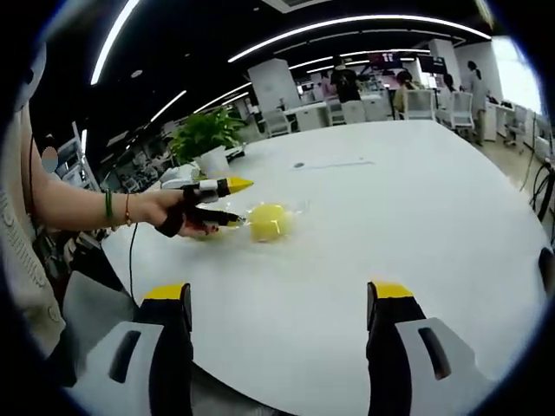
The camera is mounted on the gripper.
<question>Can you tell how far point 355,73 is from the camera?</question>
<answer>Looks like 204 cm.</answer>
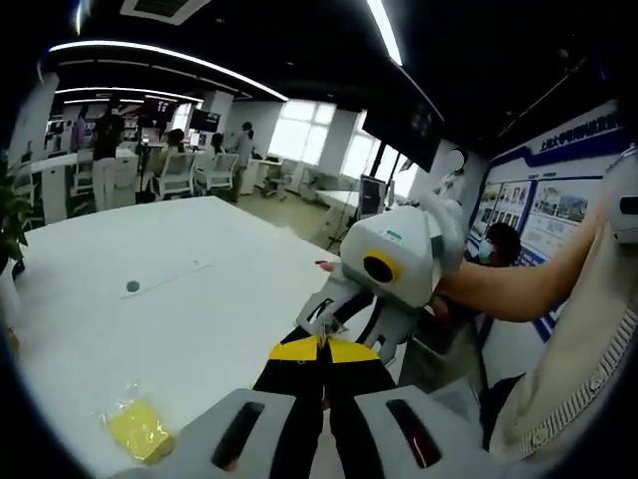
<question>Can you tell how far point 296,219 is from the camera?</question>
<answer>Looks like 371 cm.</answer>
